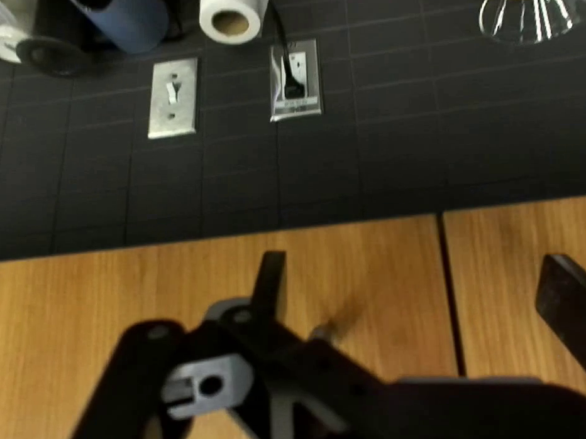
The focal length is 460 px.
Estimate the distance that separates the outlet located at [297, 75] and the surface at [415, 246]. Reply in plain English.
It's about 44.8 centimeters.

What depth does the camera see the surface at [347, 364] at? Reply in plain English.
Maybe 8.9 centimeters.

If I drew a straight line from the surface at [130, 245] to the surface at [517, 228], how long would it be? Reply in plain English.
Roughly 48.8 centimeters.

